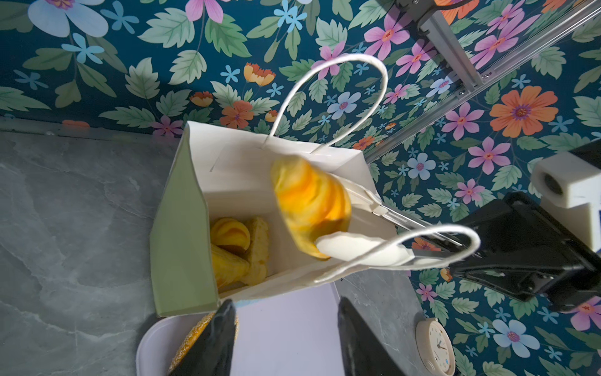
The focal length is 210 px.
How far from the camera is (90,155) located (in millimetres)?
329

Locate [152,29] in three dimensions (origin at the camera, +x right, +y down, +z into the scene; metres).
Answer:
(-0.176, -0.195, 0.273)

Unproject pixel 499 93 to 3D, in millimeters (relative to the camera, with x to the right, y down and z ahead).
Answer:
(583, -248, 579)

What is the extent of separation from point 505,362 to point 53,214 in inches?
41.53

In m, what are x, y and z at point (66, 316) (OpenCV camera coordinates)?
(-0.265, 0.142, 0.250)

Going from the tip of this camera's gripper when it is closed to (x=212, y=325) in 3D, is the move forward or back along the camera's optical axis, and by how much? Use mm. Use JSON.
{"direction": "back", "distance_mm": 17}

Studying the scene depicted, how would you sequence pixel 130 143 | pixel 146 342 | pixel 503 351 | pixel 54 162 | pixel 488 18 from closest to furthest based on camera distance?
1. pixel 146 342
2. pixel 54 162
3. pixel 130 143
4. pixel 488 18
5. pixel 503 351

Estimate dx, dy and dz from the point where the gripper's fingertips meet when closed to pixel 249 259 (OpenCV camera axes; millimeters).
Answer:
(-62, 56, 249)

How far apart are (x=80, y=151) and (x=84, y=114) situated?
6.0 centimetres

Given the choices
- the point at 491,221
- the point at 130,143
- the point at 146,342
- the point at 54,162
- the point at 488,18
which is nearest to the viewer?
the point at 491,221

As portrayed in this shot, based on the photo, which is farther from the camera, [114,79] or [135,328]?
[114,79]

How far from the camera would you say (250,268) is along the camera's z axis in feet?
1.106

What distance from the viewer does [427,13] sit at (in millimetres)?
324

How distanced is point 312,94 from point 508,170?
0.574 meters

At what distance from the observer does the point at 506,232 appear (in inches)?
9.15

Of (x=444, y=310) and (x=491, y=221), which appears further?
(x=444, y=310)

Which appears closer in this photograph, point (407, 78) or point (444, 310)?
point (407, 78)

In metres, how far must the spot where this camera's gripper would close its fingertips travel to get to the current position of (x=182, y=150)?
0.115

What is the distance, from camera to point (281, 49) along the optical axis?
0.352 m

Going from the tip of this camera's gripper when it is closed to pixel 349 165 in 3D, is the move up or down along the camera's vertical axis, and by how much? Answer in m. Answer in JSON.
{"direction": "up", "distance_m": 0.080}

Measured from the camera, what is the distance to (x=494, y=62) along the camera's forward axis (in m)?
0.559

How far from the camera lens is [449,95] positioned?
2.100ft

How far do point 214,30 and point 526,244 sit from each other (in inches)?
17.35

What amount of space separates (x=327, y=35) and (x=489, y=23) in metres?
0.368

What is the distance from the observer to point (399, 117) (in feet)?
2.232

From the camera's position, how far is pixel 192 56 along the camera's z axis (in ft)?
1.039

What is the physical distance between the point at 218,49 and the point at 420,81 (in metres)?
0.508
